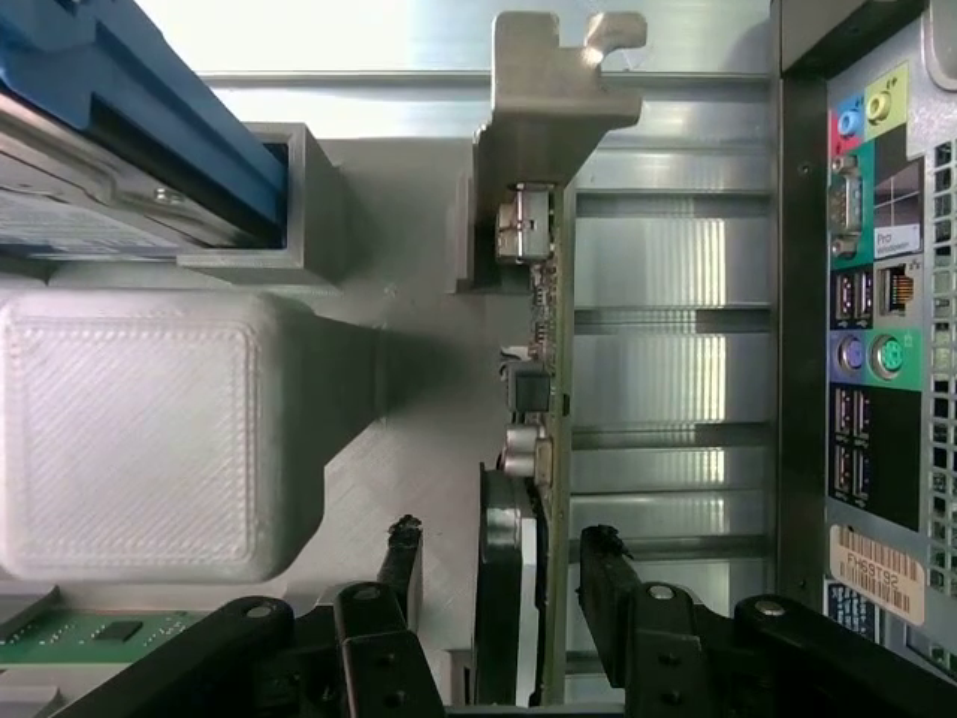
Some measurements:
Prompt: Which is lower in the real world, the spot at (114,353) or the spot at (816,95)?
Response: the spot at (816,95)

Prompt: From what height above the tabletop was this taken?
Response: 0.196 m

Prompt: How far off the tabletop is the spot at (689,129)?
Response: 0.000 m

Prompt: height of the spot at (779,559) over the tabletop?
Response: 0.017 m

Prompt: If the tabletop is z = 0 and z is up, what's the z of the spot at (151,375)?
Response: 0.141 m

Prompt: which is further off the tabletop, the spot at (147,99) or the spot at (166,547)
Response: the spot at (166,547)

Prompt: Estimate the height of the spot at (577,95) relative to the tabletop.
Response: 0.123 m

